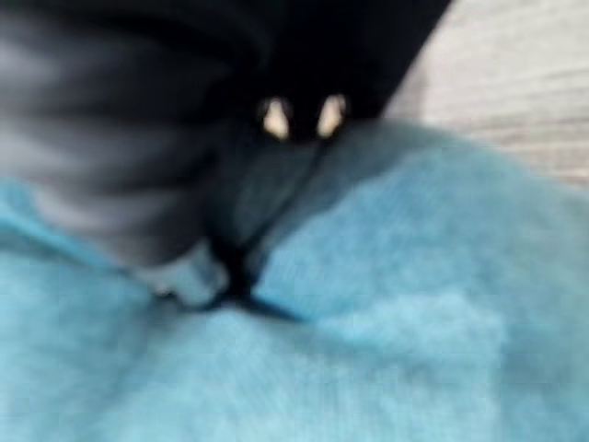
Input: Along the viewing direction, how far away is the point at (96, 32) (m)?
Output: About 0.05 m
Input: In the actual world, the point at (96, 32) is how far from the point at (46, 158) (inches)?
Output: About 1 in
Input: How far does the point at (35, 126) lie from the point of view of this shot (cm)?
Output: About 6 cm
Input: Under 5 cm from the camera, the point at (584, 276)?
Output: No
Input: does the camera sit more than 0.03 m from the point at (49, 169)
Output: Yes
